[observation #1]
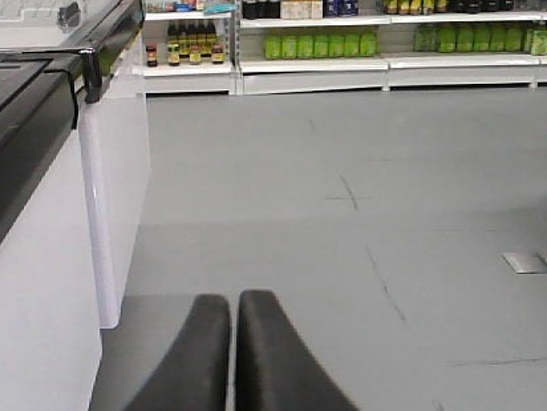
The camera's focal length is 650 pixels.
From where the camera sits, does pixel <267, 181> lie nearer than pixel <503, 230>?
no
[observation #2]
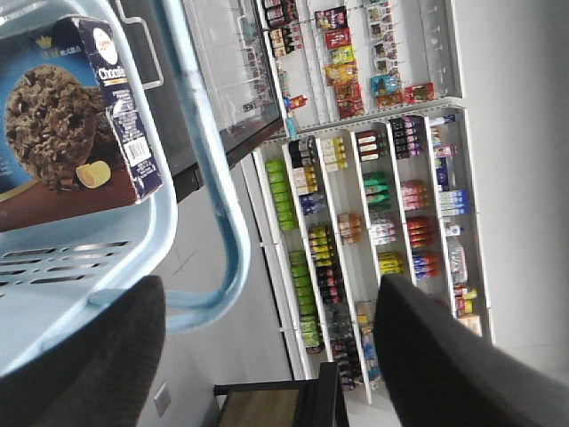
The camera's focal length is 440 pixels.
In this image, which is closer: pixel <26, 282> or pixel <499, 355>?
pixel <499, 355>
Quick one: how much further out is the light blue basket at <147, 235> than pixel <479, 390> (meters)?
0.25
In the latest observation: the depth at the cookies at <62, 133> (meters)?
0.28
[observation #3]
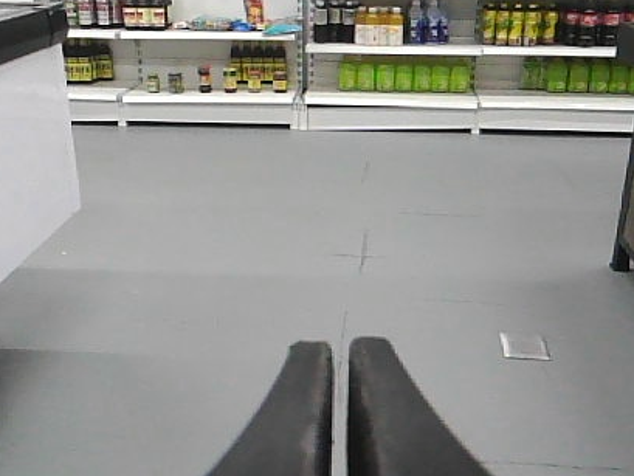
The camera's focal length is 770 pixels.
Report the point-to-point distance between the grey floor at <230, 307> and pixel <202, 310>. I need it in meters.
0.08
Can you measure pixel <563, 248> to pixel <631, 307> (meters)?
0.43
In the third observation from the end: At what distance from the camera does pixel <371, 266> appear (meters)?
2.07
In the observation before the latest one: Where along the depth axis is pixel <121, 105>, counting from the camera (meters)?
0.29
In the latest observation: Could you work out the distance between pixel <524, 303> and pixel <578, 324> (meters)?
0.17
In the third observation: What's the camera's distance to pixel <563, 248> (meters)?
2.56
